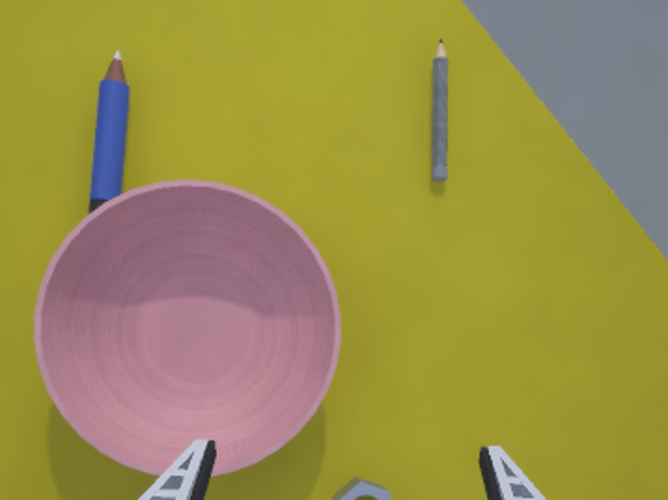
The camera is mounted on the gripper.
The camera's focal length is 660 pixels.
1. Which of the bowl at [187, 325] and the marker at [109, 135] is closer to the fingertips?
A: the bowl
B: the marker
A
2. To get the pencil at [439, 116] straight ahead of the gripper, up or down in its camera view?
A: up
B: down
A
3. Distance the end effector must still advance to draw even with the pencil at [439, 116]?
A: 59.6 cm
B: 28.5 cm
B
4. Horizontal alignment with the pencil at [439, 116] requires moving which way, left or right?
A: right
B: left
A
